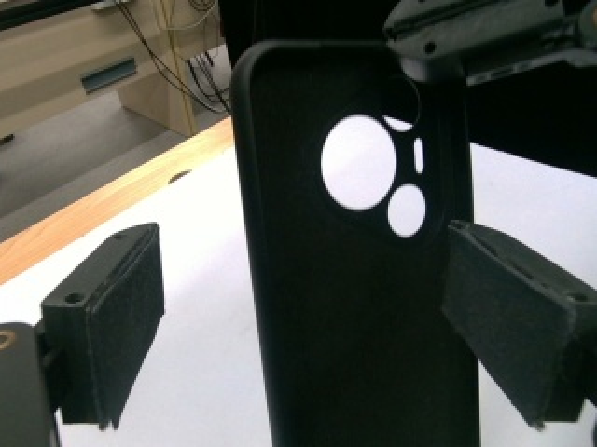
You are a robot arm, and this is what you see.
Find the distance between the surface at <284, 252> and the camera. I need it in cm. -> Its depth is about 11.0 cm.
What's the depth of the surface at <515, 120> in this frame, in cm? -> 103.7 cm, roughly.
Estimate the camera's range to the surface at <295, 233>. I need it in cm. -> That's 11.2 cm.
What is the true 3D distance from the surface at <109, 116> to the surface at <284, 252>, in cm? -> Somewhere around 214.8 cm.
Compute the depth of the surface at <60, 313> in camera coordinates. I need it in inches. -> Around 2.4 in.
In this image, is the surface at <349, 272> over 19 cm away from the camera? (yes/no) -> No.
